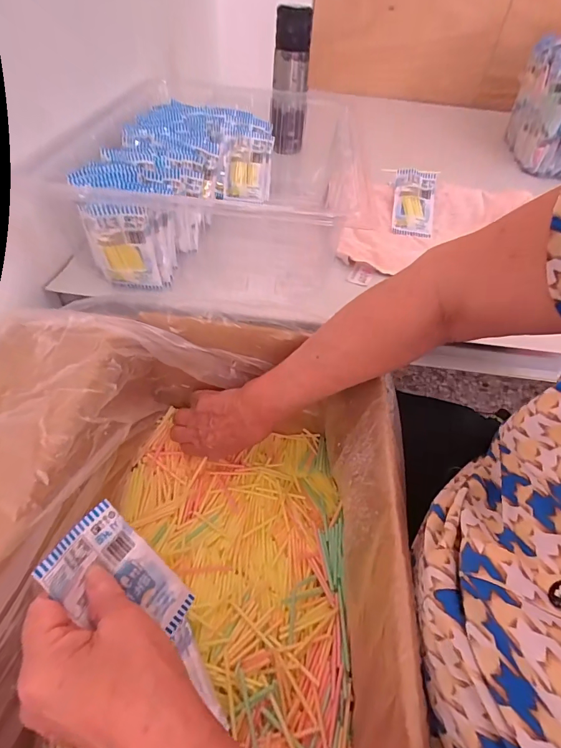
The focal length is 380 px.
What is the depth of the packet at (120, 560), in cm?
26.5
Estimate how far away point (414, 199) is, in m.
0.602
